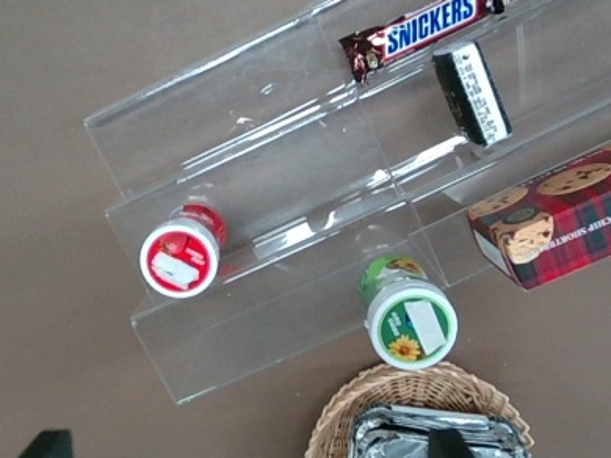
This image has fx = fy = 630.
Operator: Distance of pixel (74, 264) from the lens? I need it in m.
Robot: That's 0.580 m.
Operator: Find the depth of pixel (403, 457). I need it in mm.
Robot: Roughly 557 mm from the viewpoint.
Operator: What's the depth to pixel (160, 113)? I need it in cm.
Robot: It's 54.1 cm away.
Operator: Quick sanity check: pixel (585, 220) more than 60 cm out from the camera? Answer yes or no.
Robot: no
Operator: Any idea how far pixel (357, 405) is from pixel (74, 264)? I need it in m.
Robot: Around 0.300 m.
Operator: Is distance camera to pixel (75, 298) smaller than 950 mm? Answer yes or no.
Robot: yes
